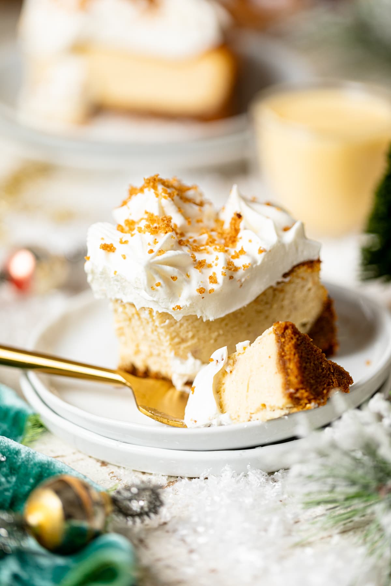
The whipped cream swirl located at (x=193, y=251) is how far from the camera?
36.1 cm
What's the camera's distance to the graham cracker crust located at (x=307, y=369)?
32.0 cm
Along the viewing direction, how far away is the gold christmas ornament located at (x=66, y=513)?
28.9 cm
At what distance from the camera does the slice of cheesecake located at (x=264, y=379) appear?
32.3 cm
